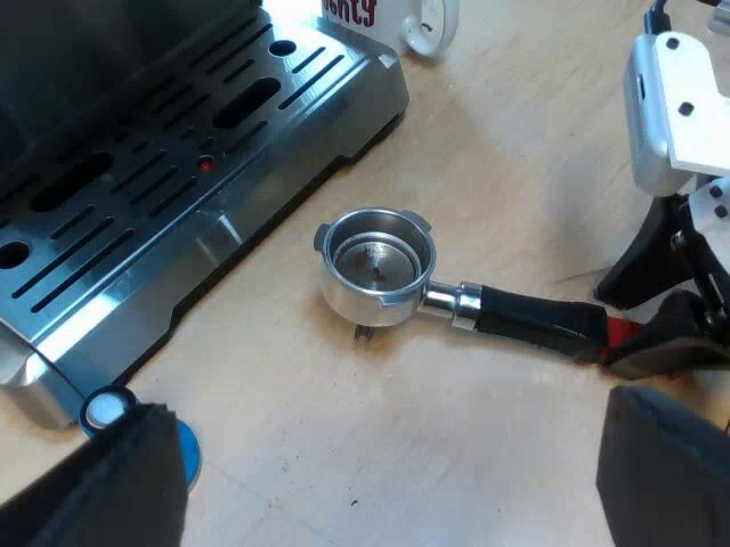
1. What's the 3D distance the espresso machine at [227, 228] to the bench at [342, 456]? Report lengths in centimetres.
about 14.5 cm
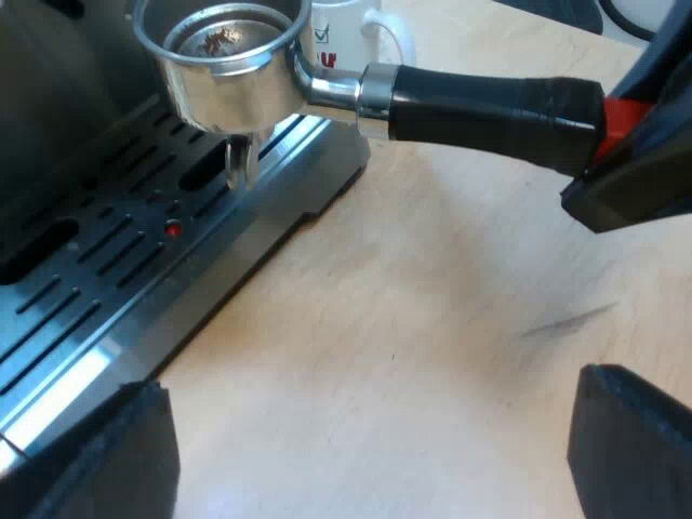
2. What's the 3D distance the white mug at [346, 32] to point [428, 35]? Report lengths in centimetres.
about 15.4 cm
